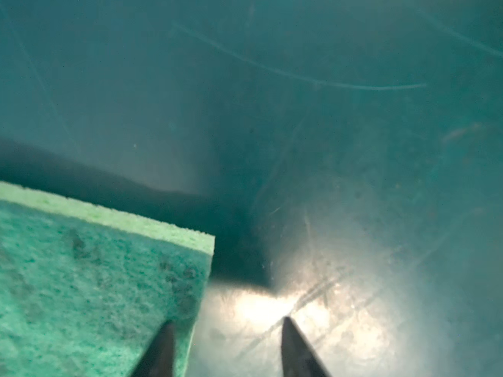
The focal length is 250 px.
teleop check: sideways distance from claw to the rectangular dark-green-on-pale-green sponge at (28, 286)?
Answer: Estimate: 0.070 metres to the left.
